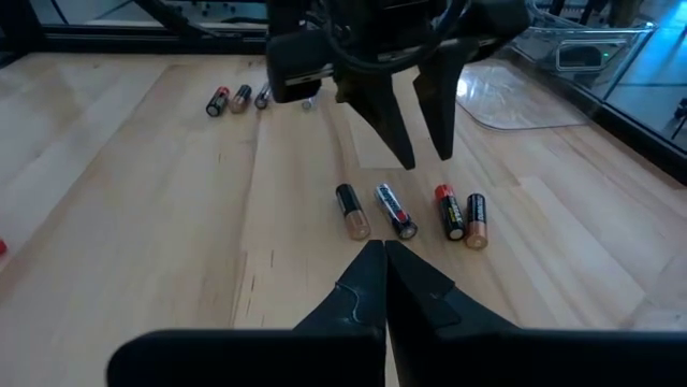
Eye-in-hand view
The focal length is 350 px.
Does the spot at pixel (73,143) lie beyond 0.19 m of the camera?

yep

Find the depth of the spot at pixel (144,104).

It's roughly 0.385 m from the lens.

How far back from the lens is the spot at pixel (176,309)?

Estimated at 0.194 m.

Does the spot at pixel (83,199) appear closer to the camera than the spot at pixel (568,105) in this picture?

yep

